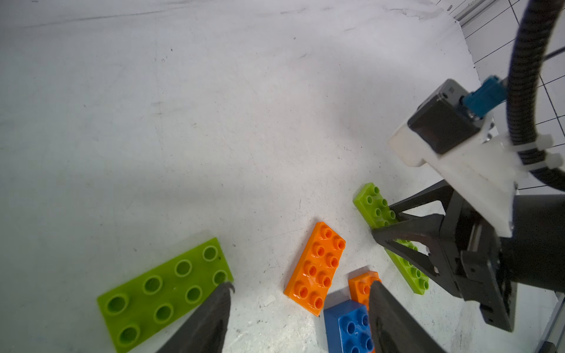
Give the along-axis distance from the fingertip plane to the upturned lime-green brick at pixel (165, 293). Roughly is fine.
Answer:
About 0.01 meters along the axis.
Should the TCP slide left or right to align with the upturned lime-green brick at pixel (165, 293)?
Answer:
Left, as far as I can tell.
